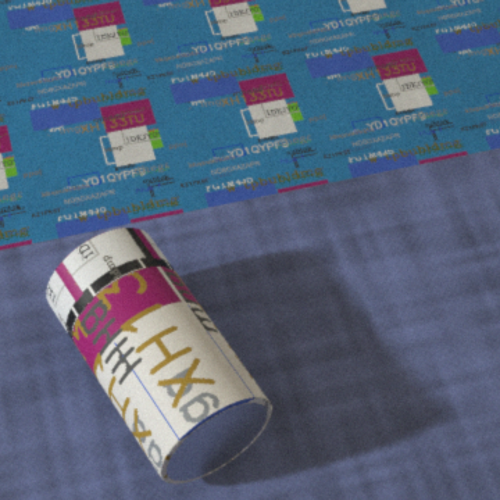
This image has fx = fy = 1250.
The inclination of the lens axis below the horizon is 55 deg.
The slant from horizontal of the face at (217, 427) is 90 deg.
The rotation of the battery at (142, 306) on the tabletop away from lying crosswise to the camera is 57 deg.
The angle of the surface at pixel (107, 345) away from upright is 41 deg.
